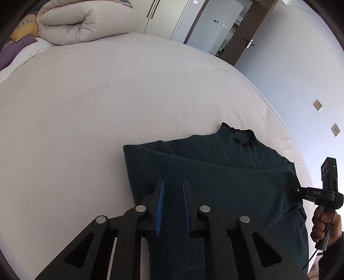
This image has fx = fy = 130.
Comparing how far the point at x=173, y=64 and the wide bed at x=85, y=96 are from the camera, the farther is the point at x=173, y=64.
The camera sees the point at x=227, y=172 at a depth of 18.6 centimeters.
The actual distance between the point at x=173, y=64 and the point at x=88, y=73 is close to 32.1 centimeters.
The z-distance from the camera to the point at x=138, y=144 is 18.3 centimeters.
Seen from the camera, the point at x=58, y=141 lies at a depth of 14.0 centimeters.
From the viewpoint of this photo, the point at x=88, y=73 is 25.2 centimeters away.
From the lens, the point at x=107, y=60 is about 32.2 centimeters away.
